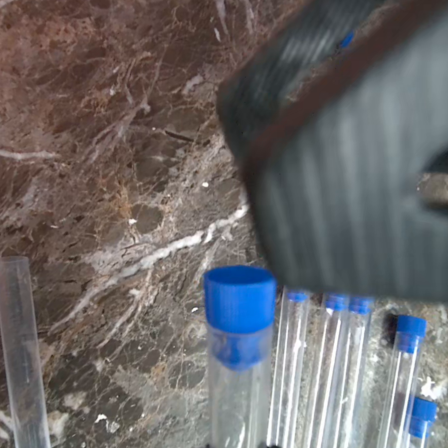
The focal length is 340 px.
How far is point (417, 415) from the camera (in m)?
0.197
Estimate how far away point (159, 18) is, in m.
0.202
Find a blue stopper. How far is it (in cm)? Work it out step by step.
Position in the image: (424, 407)
Endpoints: (418, 437), (426, 400)
Apparent size = √((426 − 418)² + (437 − 400)²) = 38 px
Real size ≈ 2.1 cm
Distance = focal length × real size / apparent size = 340 × 2.1 / 38 = 18.8 cm
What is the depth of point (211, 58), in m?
0.206
